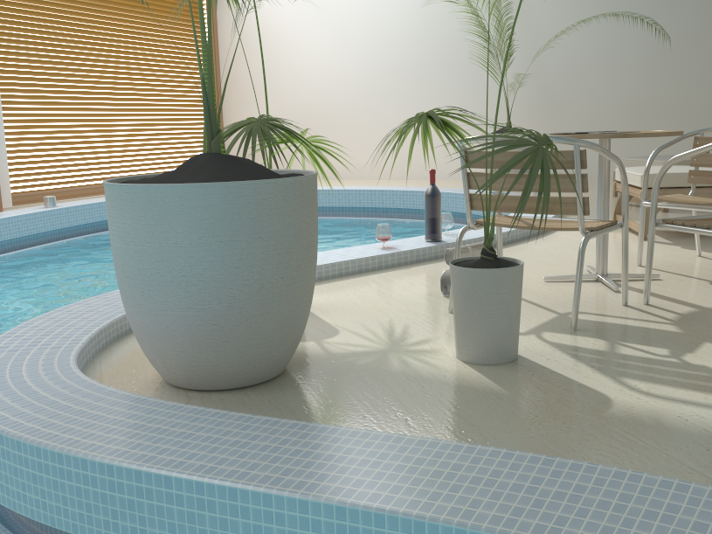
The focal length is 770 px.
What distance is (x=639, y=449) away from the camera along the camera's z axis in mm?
1858

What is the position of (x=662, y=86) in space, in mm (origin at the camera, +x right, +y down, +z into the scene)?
(3746, -2210, 9385)

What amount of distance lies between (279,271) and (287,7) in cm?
997

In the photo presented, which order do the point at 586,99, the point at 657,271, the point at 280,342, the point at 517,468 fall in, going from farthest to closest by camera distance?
the point at 586,99 > the point at 657,271 > the point at 280,342 > the point at 517,468

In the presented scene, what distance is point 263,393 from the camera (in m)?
2.35

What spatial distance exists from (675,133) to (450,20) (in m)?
7.49

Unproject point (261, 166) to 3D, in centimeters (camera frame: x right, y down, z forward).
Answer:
(-29, -31, 239)

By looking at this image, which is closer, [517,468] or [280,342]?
[517,468]

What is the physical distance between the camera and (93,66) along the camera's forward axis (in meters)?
10.2

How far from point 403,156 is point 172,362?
8998mm

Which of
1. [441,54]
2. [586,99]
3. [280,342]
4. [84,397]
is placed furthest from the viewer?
[441,54]

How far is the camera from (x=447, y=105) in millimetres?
10618

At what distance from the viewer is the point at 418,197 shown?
8.39 m

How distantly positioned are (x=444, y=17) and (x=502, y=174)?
29.1 ft

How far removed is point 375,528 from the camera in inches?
57.6

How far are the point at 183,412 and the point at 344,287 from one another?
75.6 inches

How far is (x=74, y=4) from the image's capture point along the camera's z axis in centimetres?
986

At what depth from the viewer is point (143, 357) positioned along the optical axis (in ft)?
9.10

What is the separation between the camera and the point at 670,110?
30.8 feet

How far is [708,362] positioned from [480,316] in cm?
76

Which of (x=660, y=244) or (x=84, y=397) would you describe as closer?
(x=84, y=397)

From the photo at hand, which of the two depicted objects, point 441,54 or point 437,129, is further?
point 441,54

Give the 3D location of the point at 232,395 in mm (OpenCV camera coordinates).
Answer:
(-370, 386, 2340)
